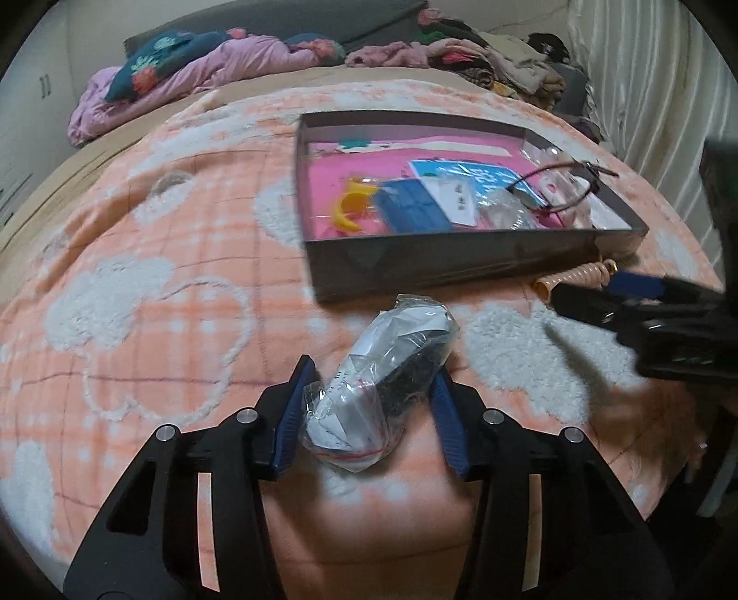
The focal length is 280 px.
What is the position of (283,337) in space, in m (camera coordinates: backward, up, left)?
(-0.131, -0.021, 0.041)

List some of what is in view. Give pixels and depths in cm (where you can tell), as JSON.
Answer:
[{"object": "coil", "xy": [577, 277], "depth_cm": 15.1}, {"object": "clear plastic bag", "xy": [374, 369]}]

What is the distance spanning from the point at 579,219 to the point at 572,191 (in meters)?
0.025

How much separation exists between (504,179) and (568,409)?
0.220 meters

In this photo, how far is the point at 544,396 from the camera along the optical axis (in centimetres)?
11.7

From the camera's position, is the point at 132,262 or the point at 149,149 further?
the point at 149,149

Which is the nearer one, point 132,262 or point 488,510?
point 488,510

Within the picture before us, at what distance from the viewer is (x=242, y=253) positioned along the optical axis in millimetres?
166

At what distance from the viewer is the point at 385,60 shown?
41.57 inches

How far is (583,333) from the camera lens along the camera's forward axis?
14.3 centimetres

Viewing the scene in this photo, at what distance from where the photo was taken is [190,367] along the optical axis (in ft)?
0.377

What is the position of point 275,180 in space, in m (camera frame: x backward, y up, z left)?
(-0.226, 0.100, 0.082)

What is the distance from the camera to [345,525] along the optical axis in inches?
3.29

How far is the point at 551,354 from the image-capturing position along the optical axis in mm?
134

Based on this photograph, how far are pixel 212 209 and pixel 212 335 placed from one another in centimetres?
12.6

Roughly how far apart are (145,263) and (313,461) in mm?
175

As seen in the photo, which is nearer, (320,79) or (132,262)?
(132,262)

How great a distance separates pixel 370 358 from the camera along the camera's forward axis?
0.332ft
